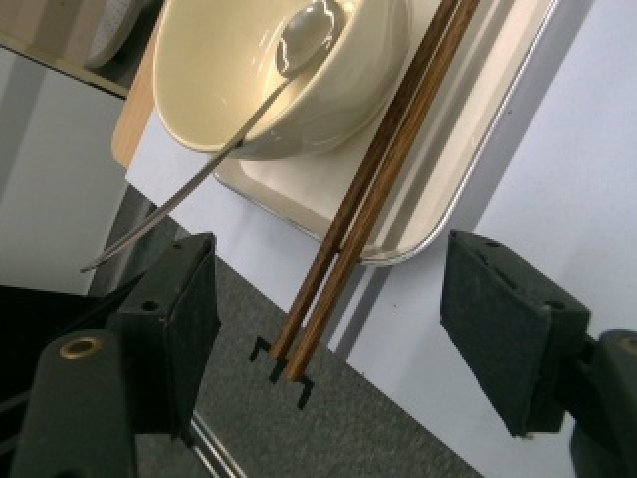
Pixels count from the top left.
Query: How far does the spot at <210, 403> lie from the point of view of this shot?
[A] 44 inches
[B] 62 inches
Result: [A]
Query: Which sits further from the lens, the spot at <267, 277> or the spot at <92, 226>?
[A] the spot at <267, 277>
[B] the spot at <92, 226>
Result: [B]
Query: i need the depth for the spot at <355, 357>
[A] 3 inches
[B] 34 inches
[C] 16 inches
[D] 7 inches
Result: [D]
Query: Depth of the spot at <417, 66> from the viewer?
[A] 7 inches
[B] 9 inches
[C] 5 inches
[D] 3 inches
Result: [A]
Query: distance camera the spot at <337, 399>
[A] 8 inches
[B] 35 inches
[C] 4 inches
[D] 17 inches
Result: [B]
Query: How far does the camera sit from the spot at <188, 82>?
[A] 8 inches
[B] 16 inches
[C] 31 inches
[D] 4 inches
Result: [A]
